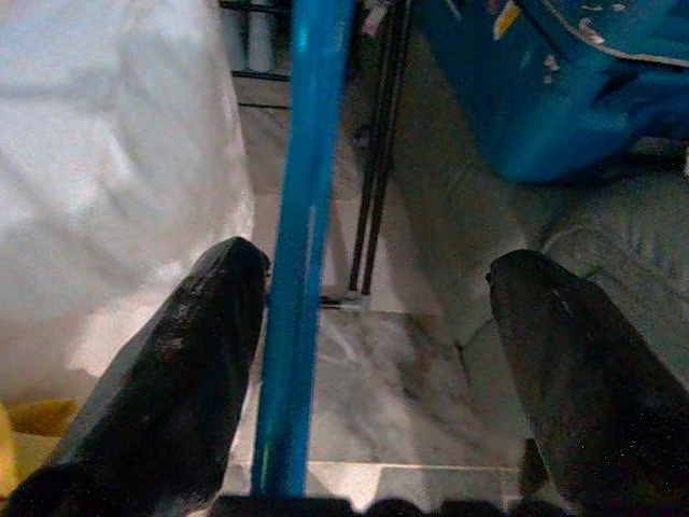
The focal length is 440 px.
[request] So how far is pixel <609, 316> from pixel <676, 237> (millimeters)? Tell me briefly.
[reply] 387mm or so.
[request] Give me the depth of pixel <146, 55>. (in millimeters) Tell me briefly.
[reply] 214mm or so.
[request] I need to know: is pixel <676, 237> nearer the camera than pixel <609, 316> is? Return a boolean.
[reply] False
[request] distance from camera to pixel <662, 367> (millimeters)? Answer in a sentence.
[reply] I'd estimate 62mm.
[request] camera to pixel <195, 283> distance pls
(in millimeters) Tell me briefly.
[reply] 75mm or so.
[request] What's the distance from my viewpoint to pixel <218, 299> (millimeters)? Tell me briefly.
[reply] Close to 73mm.
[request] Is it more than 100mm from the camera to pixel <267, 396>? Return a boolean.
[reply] False
